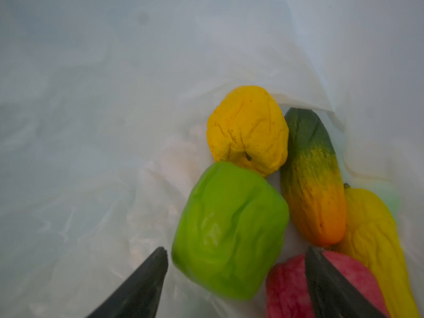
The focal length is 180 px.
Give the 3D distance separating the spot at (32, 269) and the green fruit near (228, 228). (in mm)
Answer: Around 147 millimeters
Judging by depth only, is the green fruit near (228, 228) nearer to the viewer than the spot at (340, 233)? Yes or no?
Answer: Yes
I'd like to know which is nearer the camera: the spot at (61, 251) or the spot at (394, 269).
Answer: The spot at (394, 269)
